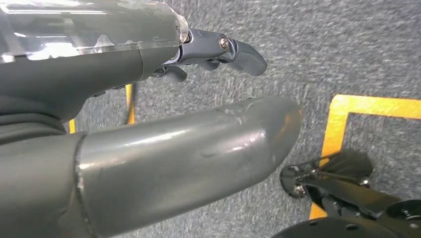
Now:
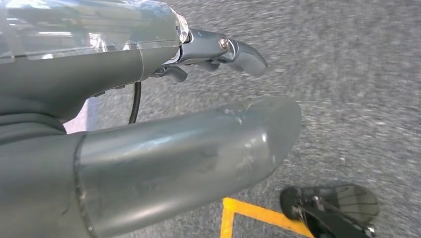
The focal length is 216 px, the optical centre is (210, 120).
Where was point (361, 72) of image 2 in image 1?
[344, 39]
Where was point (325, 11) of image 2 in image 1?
out of view
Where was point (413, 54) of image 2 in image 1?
[390, 14]
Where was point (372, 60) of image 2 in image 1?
[352, 26]
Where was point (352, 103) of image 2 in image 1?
[340, 71]
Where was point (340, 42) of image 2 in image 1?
[319, 14]
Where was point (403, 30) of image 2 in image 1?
out of view
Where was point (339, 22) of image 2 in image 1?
out of view
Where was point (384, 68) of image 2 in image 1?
[365, 32]
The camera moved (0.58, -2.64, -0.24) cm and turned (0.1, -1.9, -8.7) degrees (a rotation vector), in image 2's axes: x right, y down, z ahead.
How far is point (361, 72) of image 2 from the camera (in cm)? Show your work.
Same point in image 1: (344, 39)
Lens distortion: small
Without the rotation = (344, 39) rotated by (-0.1, 1.9, 8.7) degrees = (365, 60)
Parallax in y = 60 - 72 = -12 px
Pixels from centre = 60 - 120 = -60 px
Depth = (focal length * move down - pixels from centre * move ahead) / parallax = (216 * (-2.64) - (-60) * (-0.24)) / (-12) = (-570.24 - 14.4) / (-12) = -584.64 / (-12) = 48.7 cm
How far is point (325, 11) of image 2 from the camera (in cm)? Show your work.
Same point in image 1: out of view, so can't triangulate
Estimated depth ≈ 51.5 cm
